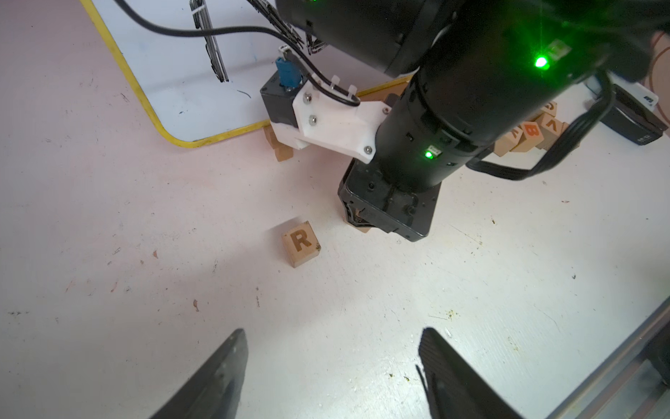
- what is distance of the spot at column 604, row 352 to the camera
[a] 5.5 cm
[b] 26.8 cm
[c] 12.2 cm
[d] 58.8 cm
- b
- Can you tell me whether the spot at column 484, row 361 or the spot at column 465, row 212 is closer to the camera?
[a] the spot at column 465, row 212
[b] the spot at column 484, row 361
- b
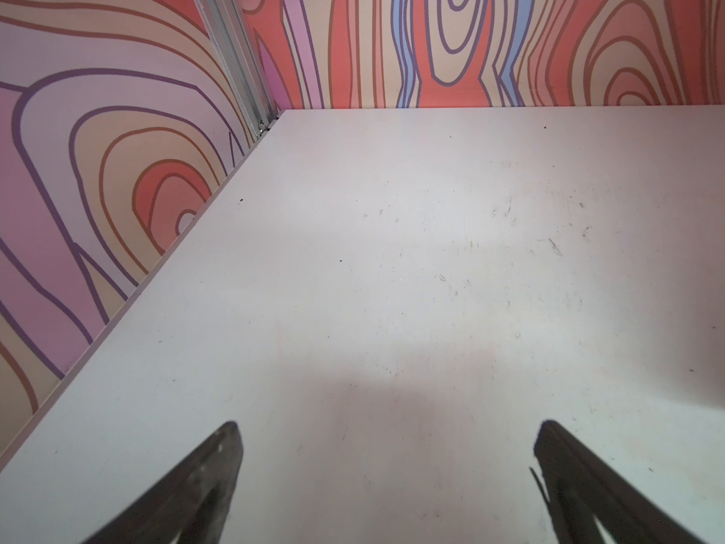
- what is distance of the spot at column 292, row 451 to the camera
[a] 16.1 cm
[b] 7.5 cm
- a
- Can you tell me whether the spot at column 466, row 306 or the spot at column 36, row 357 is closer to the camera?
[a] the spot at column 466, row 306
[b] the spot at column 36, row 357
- a
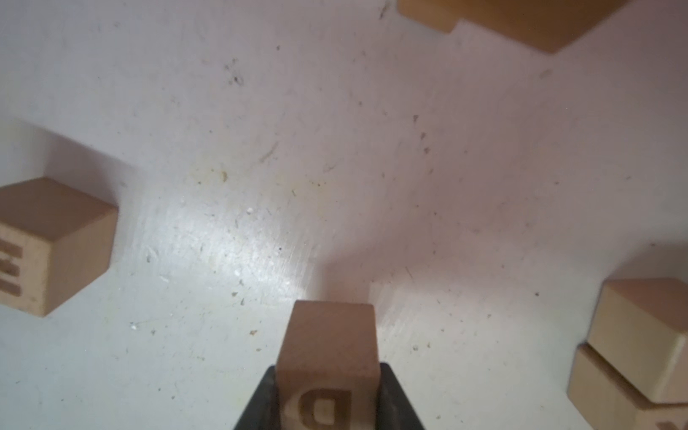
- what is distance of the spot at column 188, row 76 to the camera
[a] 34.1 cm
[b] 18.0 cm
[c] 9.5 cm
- c
